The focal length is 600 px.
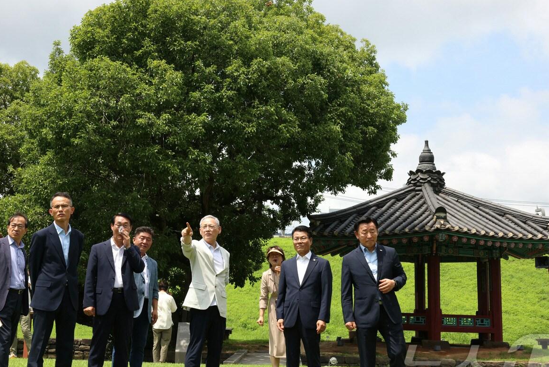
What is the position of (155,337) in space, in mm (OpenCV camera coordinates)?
(-2870, 3739, 14310)

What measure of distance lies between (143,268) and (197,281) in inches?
27.6

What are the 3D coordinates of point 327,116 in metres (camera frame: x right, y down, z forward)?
(1.60, -2.00, 18.01)

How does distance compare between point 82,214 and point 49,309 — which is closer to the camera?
point 49,309

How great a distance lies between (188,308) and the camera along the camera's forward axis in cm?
669

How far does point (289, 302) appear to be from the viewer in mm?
6862

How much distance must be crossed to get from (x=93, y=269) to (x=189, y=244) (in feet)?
3.88

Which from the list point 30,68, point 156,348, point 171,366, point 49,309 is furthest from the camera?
point 30,68

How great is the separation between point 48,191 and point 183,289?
20.8 feet

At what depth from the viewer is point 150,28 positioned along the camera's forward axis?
1677 centimetres

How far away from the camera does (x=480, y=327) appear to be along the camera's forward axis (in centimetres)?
1528

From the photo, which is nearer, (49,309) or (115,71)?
(49,309)

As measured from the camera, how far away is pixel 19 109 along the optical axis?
76.2ft

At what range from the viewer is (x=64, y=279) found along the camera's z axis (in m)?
5.75

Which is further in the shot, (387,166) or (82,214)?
(387,166)

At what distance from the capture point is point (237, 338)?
1075 inches

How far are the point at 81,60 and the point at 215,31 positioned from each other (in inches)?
176

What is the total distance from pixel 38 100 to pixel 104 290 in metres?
13.0

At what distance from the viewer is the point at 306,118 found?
17.8 m

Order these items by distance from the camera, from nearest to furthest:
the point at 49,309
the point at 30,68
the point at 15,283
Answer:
1. the point at 49,309
2. the point at 15,283
3. the point at 30,68

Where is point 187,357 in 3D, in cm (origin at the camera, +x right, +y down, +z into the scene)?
(-96, 193, 655)

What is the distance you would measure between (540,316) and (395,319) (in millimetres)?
30153

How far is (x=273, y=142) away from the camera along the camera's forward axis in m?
16.3
